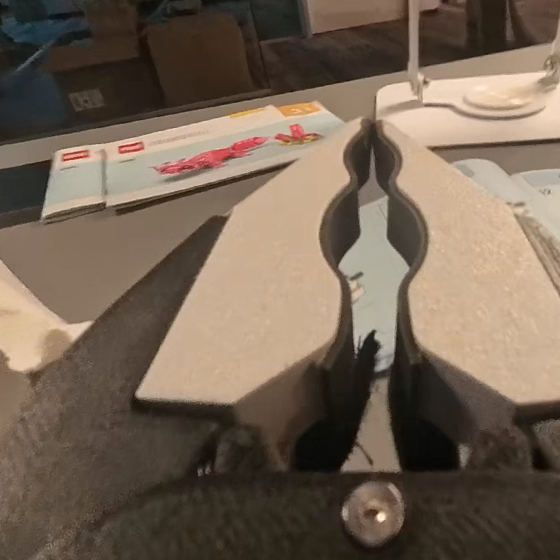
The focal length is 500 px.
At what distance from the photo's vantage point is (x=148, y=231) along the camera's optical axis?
339 mm

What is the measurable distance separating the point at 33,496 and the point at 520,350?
2.41 inches

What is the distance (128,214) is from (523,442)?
0.334 metres

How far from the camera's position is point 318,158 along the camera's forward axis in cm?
11.1

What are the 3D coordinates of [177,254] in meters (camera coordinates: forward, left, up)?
(0.093, 0.017, 0.006)

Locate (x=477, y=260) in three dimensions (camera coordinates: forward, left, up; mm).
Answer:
(82, -34, 3)

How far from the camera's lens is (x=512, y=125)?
36.3 cm

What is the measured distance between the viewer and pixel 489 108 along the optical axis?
0.382 meters

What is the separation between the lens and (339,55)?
314.9 centimetres

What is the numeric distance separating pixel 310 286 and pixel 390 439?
0.414 feet

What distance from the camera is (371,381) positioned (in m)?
0.212

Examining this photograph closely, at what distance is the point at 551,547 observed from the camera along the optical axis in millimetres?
50

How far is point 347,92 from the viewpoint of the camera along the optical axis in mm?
496

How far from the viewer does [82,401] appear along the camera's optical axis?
0.075m

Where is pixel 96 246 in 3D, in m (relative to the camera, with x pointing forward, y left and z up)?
(0.338, 0.109, 0.026)
